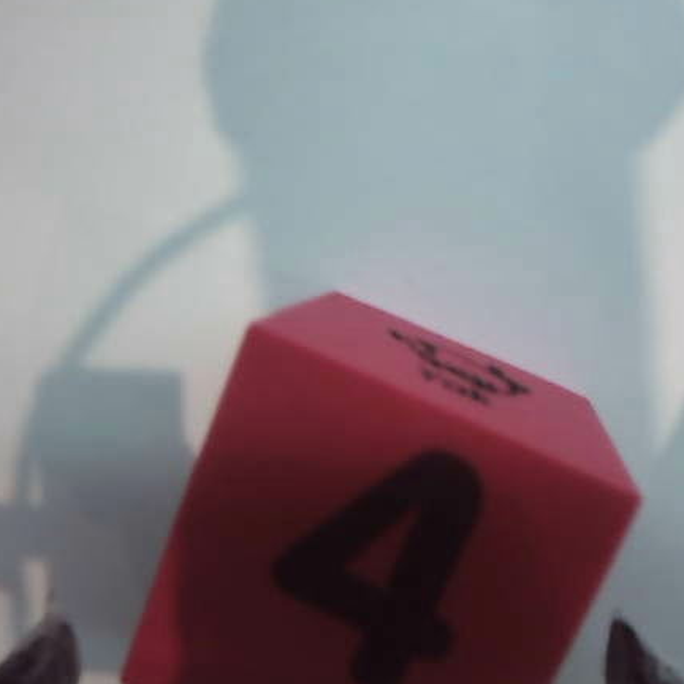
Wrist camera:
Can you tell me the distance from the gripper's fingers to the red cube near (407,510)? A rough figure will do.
23 millimeters.

